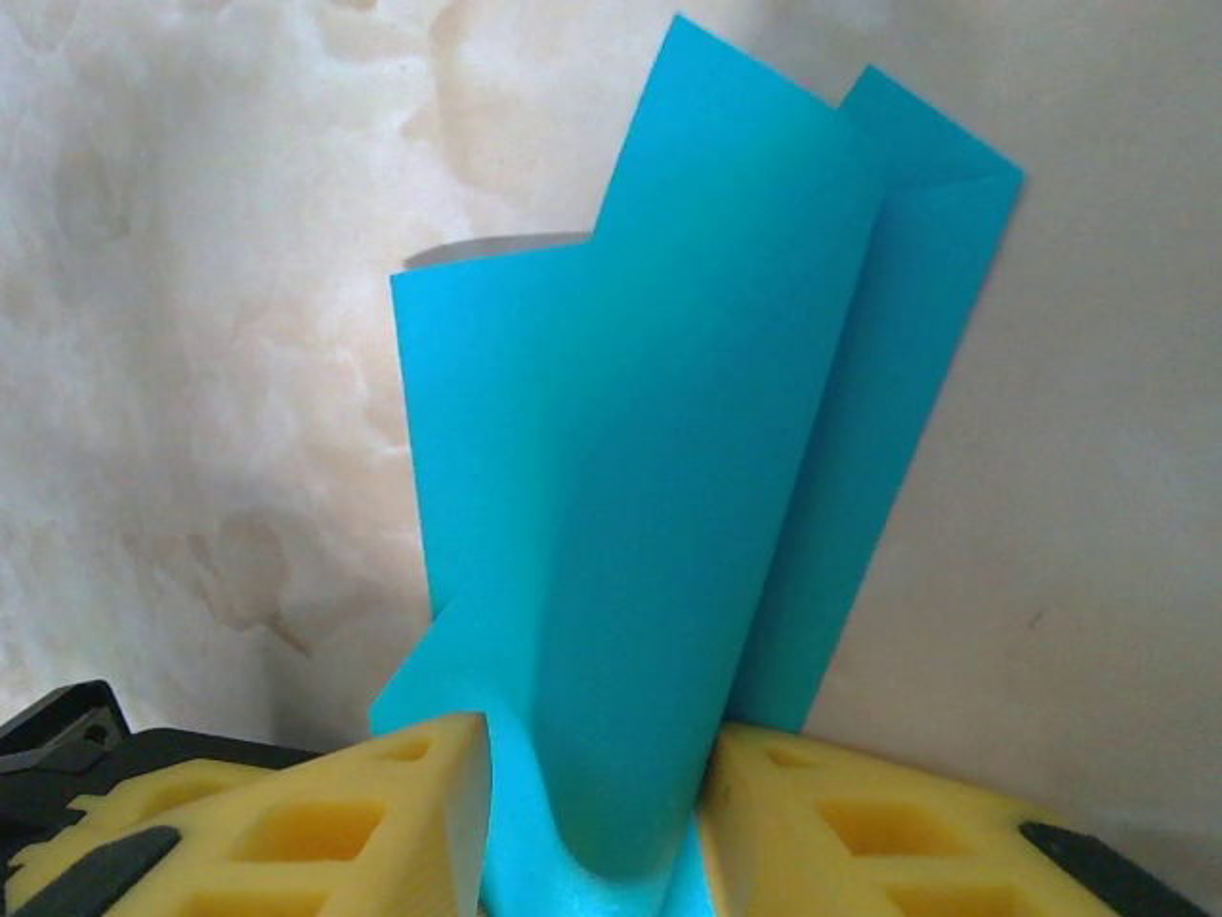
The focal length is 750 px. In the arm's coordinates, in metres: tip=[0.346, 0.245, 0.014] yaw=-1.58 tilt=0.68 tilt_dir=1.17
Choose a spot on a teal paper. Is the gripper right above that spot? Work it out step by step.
Teal paper: at (617, 392)
Spot straight below the gripper: (616, 750)
Error right in the image ≈ 0.004 m
Error up in the image ≈ 0.045 m
Image right, in the arm's axes = (cos(yaw), sin(yaw)) = (cos(-1.58), sin(-1.58)) = (-0.009, -1.000)
Image up, in the arm's axes = (-sin(yaw), cos(yaw)) = (1.000, -0.009)
Move = error right × image right + error up × image up = 0.004 × (-0.009, -1.000) + 0.045 × (1.000, -0.009) = (0.045, -0.004) m
Target = tip + move = (0.346, 0.245) + (0.045, -0.004) = (0.391, 0.241) m
Length of the move = √(0.045² + (-0.004)²) = 0.045 m
Lined up (within 0.02 m)? 0.045 ≥ 0.02, so no
